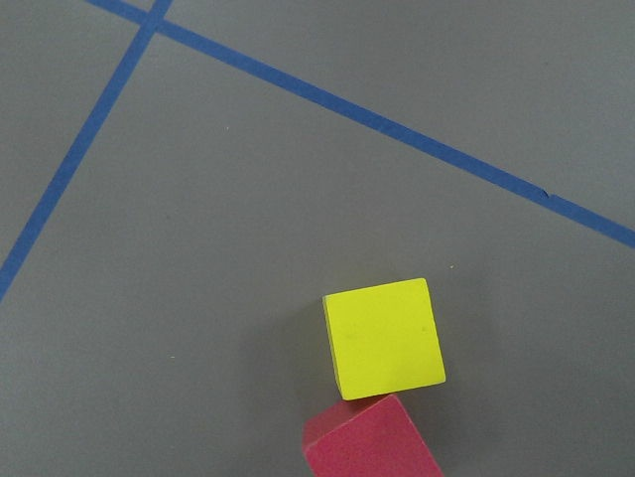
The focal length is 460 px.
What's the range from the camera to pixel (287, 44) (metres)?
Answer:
0.288 m
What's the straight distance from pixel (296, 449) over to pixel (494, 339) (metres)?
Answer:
0.128 m
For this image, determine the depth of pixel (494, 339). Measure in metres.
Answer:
0.264 m
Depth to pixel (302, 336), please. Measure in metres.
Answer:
0.264 m
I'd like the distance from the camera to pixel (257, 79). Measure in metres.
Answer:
0.285 m
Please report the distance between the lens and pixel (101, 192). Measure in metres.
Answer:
0.275 m
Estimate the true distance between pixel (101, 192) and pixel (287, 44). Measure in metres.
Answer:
0.145 m
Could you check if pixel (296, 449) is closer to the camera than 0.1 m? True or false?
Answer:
false
